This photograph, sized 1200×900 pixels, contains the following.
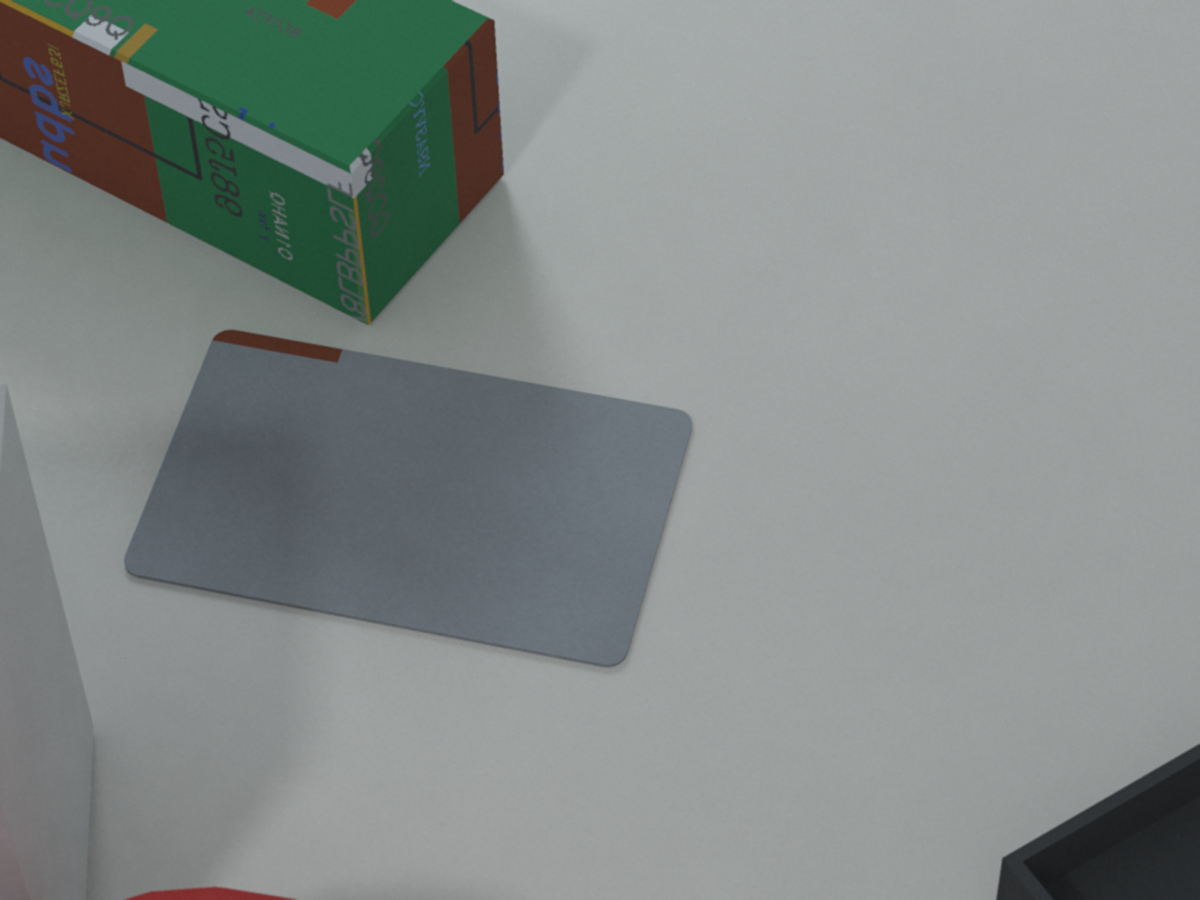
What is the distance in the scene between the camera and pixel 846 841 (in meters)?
0.526

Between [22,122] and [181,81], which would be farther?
[22,122]

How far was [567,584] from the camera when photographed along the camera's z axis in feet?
1.825

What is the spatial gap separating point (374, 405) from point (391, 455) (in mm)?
11

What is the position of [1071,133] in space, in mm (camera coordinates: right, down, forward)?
(86, -58, 616)

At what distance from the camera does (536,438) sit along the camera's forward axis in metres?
0.575

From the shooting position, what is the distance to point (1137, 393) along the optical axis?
57.9 centimetres

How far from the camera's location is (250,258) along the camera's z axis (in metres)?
0.598

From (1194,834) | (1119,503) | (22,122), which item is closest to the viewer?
(1194,834)

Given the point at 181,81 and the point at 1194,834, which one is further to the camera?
the point at 181,81

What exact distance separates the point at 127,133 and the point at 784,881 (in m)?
0.180

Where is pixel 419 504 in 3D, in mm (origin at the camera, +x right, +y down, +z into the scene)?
(-30, 9, 567)

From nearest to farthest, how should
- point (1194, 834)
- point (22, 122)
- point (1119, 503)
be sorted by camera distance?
point (1194, 834) → point (1119, 503) → point (22, 122)

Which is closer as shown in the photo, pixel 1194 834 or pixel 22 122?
pixel 1194 834

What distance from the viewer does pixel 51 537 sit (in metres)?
0.565

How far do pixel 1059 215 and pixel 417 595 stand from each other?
13.9 cm

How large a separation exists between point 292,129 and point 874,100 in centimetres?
11.8

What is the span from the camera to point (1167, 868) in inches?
20.43

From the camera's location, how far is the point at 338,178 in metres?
0.563

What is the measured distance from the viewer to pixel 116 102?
587 millimetres

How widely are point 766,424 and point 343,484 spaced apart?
73mm

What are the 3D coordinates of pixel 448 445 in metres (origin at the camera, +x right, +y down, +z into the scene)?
(-0.026, -0.001, 0.574)
